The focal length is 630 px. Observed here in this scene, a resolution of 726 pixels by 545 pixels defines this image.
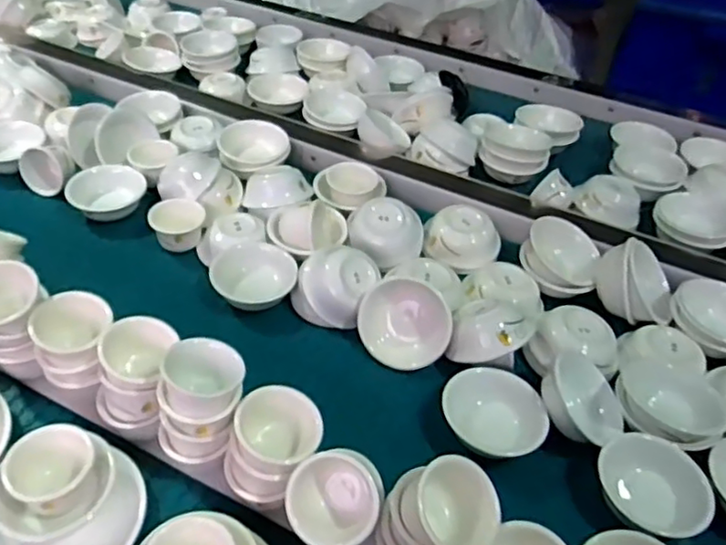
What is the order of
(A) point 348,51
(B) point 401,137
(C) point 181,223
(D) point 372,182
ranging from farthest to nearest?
(A) point 348,51 > (B) point 401,137 > (D) point 372,182 > (C) point 181,223

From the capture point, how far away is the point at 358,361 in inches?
31.18

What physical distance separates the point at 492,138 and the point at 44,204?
2.352 ft

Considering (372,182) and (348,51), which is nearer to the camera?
(372,182)

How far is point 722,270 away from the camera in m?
0.943

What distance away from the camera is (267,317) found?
2.752 feet

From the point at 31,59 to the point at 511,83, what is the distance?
913 mm

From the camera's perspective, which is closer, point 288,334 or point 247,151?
point 288,334

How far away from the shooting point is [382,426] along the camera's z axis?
2.490 feet

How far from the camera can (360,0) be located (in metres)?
1.544

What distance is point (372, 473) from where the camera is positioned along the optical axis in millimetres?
561

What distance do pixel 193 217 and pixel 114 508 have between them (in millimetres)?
409

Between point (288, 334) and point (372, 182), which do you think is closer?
point (288, 334)

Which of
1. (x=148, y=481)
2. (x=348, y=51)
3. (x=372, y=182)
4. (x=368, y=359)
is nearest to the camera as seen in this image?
(x=148, y=481)

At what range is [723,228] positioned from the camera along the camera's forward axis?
0.944 metres

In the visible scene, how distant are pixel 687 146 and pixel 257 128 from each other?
0.732m

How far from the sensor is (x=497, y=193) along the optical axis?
987 mm

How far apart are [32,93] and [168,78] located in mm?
258

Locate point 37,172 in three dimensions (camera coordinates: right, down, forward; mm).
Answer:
(-503, -155, 950)

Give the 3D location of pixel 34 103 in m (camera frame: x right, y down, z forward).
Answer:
(-0.547, -0.281, 1.022)

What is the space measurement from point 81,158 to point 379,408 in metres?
0.617

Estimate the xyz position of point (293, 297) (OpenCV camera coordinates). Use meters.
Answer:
(-0.094, 0.033, 0.842)

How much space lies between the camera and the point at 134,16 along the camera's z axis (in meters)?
1.334
